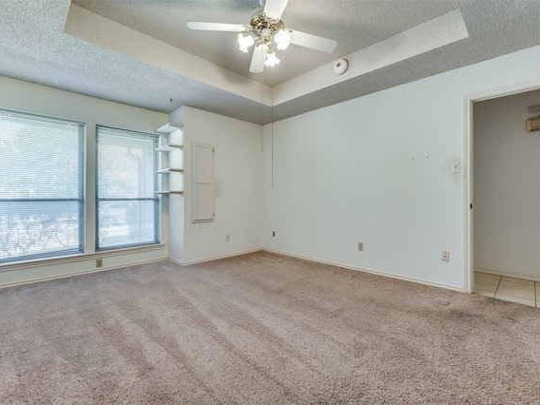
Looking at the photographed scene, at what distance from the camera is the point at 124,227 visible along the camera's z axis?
12.9ft

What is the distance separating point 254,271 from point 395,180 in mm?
2272

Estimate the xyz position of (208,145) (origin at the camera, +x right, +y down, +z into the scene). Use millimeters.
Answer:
(-1005, -934, 4175)

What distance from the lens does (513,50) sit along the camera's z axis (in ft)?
7.71

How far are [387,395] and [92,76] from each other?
13.1ft

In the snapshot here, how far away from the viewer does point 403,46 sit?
2.55m

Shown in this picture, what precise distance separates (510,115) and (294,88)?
2.86 m

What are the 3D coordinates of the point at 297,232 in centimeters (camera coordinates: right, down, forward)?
(48, 52, 436)

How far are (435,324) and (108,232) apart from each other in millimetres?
4180

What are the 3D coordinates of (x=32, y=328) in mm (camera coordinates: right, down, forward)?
(-1898, 1009, 2079)

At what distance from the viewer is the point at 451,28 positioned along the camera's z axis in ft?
7.38

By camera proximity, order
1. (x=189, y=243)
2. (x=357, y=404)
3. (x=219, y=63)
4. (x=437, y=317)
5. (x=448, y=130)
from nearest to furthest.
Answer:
(x=357, y=404)
(x=437, y=317)
(x=448, y=130)
(x=219, y=63)
(x=189, y=243)

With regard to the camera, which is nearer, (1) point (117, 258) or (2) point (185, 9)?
(2) point (185, 9)

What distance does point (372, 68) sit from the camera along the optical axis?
110 inches

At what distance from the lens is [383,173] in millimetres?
3286

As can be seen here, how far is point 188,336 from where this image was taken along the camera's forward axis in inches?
75.2

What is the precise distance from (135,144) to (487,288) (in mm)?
5138

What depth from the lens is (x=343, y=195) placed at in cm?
371

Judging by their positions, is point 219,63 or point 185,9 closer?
point 185,9

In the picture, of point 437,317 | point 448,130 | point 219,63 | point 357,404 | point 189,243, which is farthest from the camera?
point 189,243

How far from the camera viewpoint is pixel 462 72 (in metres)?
2.66

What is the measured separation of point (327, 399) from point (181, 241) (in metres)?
3.20
